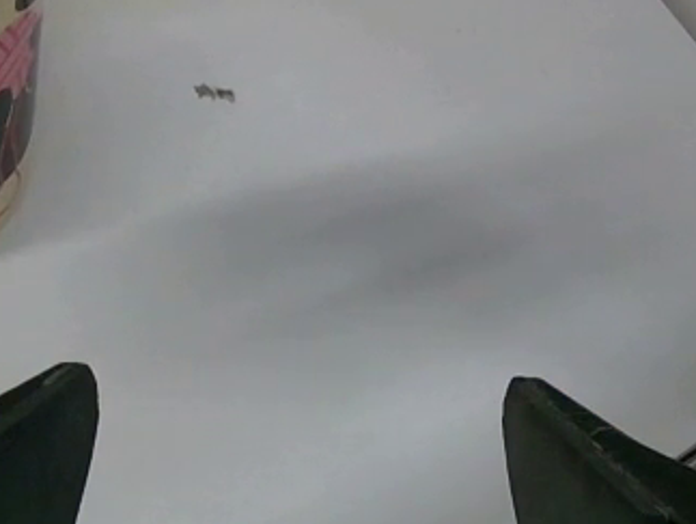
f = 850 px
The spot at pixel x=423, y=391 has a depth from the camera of 55.3 centimeters.
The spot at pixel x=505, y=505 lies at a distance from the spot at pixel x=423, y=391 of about 8.8 centimeters.
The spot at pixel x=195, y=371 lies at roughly 49.9 centimeters from the camera.
